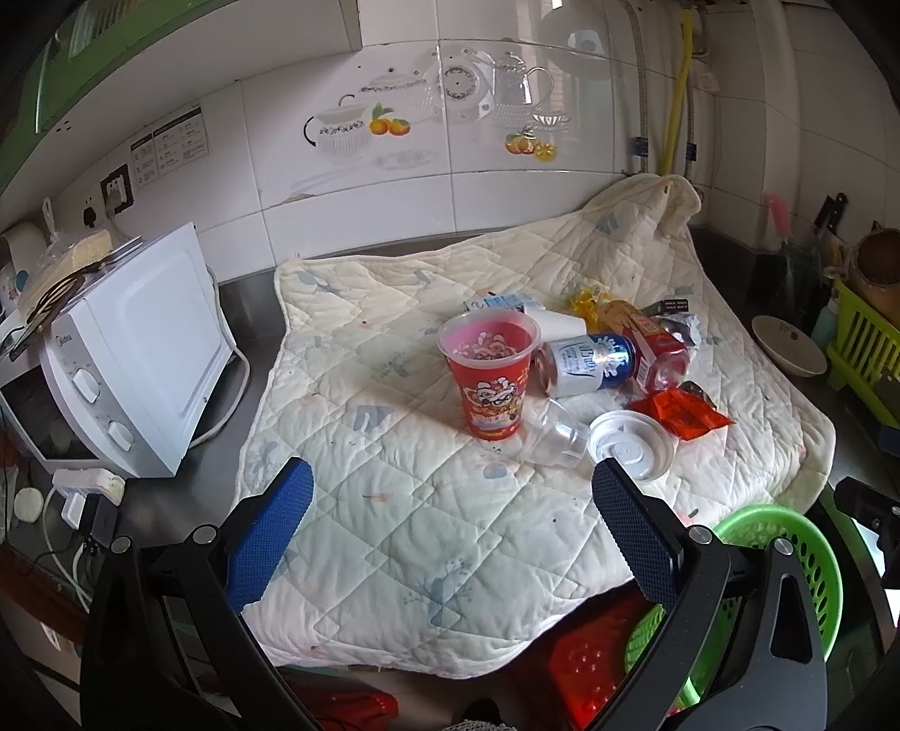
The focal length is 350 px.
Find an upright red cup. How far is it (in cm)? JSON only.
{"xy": [490, 377], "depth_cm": 28.9}
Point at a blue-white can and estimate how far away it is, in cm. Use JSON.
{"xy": [588, 363], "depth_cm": 35.8}
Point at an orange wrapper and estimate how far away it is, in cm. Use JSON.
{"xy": [681, 414], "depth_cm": 31.8}
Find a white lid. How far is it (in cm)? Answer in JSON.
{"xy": [628, 445], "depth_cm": 31.9}
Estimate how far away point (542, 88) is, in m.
0.449
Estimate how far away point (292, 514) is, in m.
0.092
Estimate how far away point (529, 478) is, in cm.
30.9
